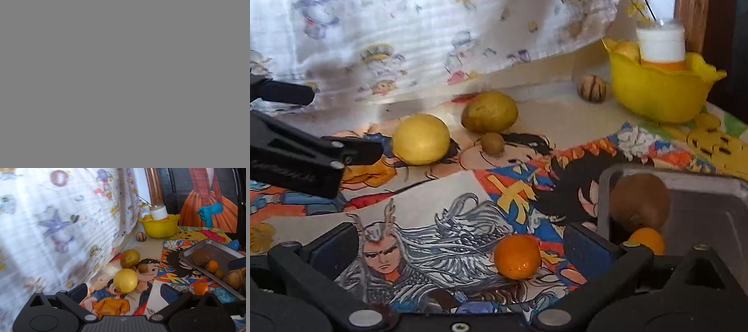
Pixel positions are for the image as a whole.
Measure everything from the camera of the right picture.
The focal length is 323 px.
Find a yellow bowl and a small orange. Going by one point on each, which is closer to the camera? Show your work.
Yellow bowl: at (660, 91), depth ≈ 39.5 cm
Small orange: at (517, 257), depth ≈ 21.0 cm
Depths: 21.0 < 39.5
Closer: small orange
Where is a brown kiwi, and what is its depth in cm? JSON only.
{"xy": [640, 202], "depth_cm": 23.3}
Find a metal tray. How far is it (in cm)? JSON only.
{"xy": [716, 208], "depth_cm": 25.3}
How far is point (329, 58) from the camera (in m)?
0.300
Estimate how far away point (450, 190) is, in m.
0.291
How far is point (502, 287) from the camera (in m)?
0.210
